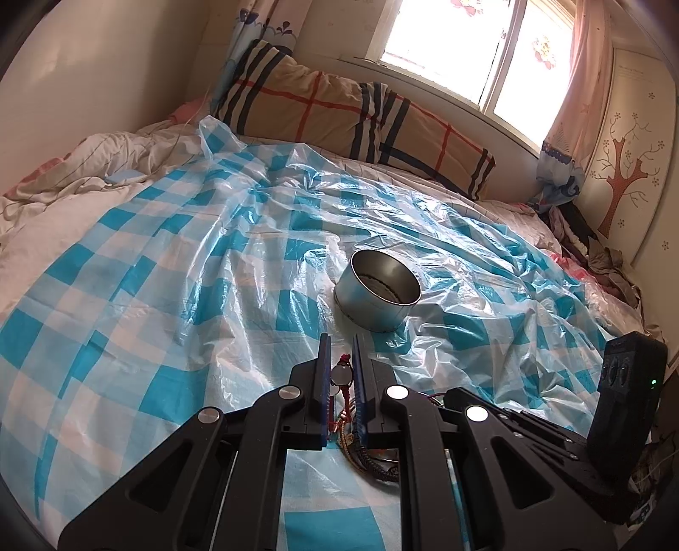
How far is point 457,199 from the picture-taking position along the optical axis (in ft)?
2.766

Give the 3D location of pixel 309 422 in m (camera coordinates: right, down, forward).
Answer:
(-0.008, 0.043, 0.068)

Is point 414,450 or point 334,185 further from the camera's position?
point 334,185

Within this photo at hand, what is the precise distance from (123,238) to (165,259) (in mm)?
72

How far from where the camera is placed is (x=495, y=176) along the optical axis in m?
1.100

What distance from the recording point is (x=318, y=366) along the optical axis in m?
0.095

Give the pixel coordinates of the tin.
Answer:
(377, 293)

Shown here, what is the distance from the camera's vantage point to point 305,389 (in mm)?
81

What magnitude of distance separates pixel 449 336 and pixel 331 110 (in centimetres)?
84.7

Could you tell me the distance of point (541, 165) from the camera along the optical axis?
1007mm

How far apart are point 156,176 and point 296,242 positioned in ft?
1.362

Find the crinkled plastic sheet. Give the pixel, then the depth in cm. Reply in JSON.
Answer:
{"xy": [170, 263], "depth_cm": 25.9}

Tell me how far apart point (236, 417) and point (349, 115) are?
38.73 inches

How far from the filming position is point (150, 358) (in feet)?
0.581

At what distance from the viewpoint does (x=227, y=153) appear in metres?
0.624

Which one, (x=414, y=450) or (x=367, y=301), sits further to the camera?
(x=367, y=301)

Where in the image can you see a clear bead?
[342, 375]

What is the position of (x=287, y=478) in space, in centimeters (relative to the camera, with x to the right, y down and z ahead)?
(-3.1, 12.8, 12.7)

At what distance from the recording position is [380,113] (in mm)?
882

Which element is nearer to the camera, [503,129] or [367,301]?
[367,301]
